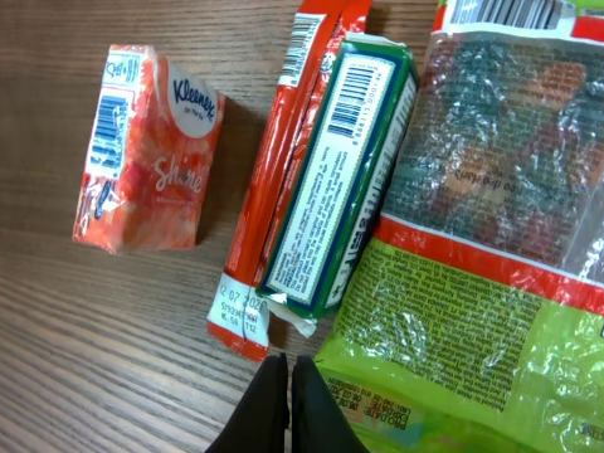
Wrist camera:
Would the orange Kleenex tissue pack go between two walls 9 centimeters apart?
yes

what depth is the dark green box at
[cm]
13

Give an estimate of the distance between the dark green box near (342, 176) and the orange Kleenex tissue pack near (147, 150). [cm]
7

